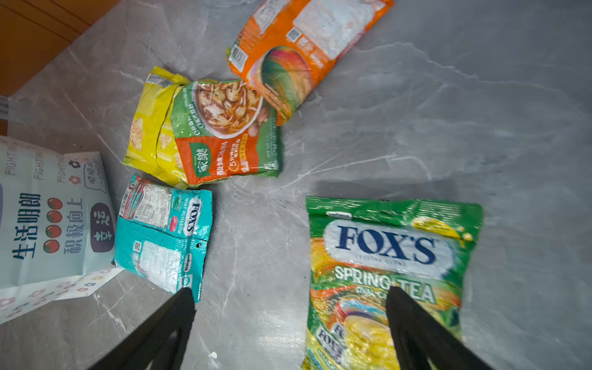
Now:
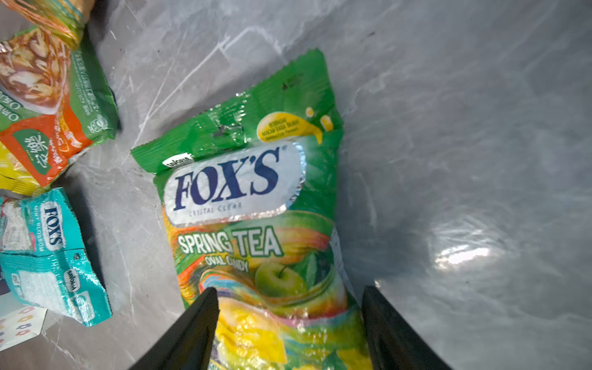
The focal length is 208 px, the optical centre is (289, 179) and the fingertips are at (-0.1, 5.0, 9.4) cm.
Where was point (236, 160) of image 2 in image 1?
[397, 234]
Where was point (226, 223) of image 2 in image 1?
[392, 272]
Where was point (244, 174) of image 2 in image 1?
[406, 246]
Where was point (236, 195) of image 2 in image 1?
[401, 257]
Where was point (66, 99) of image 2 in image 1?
[250, 139]
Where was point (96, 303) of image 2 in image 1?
[194, 287]
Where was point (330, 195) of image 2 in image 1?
[461, 278]
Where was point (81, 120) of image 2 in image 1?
[260, 157]
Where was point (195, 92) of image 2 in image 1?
[356, 174]
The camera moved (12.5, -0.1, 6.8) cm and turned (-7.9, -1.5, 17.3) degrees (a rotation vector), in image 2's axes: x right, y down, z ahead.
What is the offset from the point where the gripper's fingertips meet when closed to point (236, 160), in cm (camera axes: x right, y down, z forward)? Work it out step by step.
Match in image 1: (397, 234)
Lens distortion: small
Corrected for the turn = (397, 234) rotated by (7.9, 1.5, -17.3) degrees = (409, 170)
Shift in x = 409 - 236 = 173 px
Pixels from centre = 409 - 289 = 120 px
Depth = (focal length * move right - pixels from centre * move ahead) / shift = (208 * 12.5 - 120 * 6.8) / 173 = (2600 - 816) / 173 = 1784 / 173 = 10.3 cm
Right of the camera = (x - centre x) * depth / focal length = (236 - 289) * 10.3 / 208 = -2.6 cm
Down from the camera = (y - centre y) * depth / focal length = (160 - 179) * 10.3 / 208 = -0.9 cm
Offset = (right, down, depth) - fingertips = (-2.6, -0.9, 10.3) - (-0.1, 5.0, 9.4) = (-2.5, -5.9, 0.9) cm
Would the fingertips close on that exact spot? no
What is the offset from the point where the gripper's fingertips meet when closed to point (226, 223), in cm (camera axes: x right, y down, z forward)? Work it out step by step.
Match in image 1: (392, 272)
Lens distortion: small
Corrected for the turn = (392, 272) rotated by (7.9, 1.5, -17.3) degrees = (413, 207)
Shift in x = 413 - 226 = 187 px
Pixels from centre = 413 - 289 = 124 px
Depth = (focal length * move right - pixels from centre * move ahead) / shift = (208 * 12.5 - 124 * 6.8) / 187 = (2600 - 843.2) / 187 = 1756.8 / 187 = 9.4 cm
Right of the camera = (x - centre x) * depth / focal length = (226 - 289) * 9.4 / 208 = -2.8 cm
Down from the camera = (y - centre y) * depth / focal length = (223 - 179) * 9.4 / 208 = 2.0 cm
Offset = (right, down, depth) - fingertips = (-2.8, 2.0, 9.4) - (-0.1, 5.0, 9.4) = (-2.7, -3.0, 0.0) cm
Would the fingertips close on that exact spot? no
